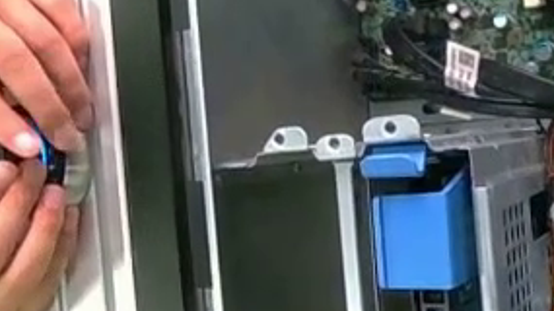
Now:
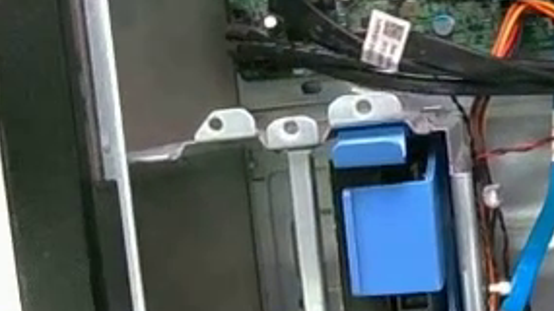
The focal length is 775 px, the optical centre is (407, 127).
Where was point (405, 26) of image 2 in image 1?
[475, 55]
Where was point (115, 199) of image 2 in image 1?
[201, 196]
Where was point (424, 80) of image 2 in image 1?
[505, 104]
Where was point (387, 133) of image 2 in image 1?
[408, 150]
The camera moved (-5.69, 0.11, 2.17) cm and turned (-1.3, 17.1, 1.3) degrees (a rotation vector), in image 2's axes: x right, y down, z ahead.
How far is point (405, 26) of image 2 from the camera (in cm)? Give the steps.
Match in image 1: (475, 55)
Lens distortion: small
Corrected for the turn = (475, 55) rotated by (1.3, -17.1, -1.3) degrees = (239, 37)
Parallax in x = 239 − 405 = -166 px
Pixels from centre = 239 − 407 = -168 px
Depth = (focal length × move right − pixels from centre × move ahead) / parallax = (775 × (-5.69) − (-168) × 2.17) / (-166) = (-4409.75 − (-364.56)) / (-166) = -4045.19 / (-166) = 24.4 cm
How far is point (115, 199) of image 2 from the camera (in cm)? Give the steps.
Match in image 1: (201, 196)
Lens distortion: small
Corrected for the turn = (201, 196) rotated by (1.3, -17.1, -1.3) degrees = (-74, 195)
Parallax in x = -74 − 115 = -189 px
Pixels from centre = -74 − 407 = -481 px
Depth = (focal length × move right − pixels from centre × move ahead) / parallax = (775 × (-5.69) − (-481) × 2.17) / (-189) = (-4409.75 − (-1043.77)) / (-189) = -3365.98 / (-189) = 17.8 cm
